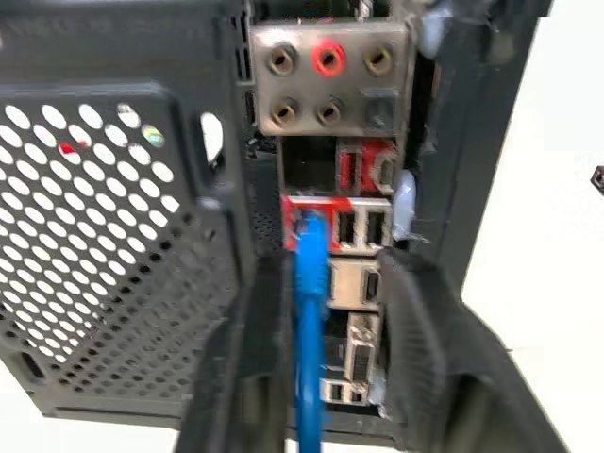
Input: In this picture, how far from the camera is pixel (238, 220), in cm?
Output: approx. 11.7 cm
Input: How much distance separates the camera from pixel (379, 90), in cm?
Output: approx. 9.6 cm
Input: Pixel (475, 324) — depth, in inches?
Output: approx. 2.6 in
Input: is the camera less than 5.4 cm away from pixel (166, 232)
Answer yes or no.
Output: no
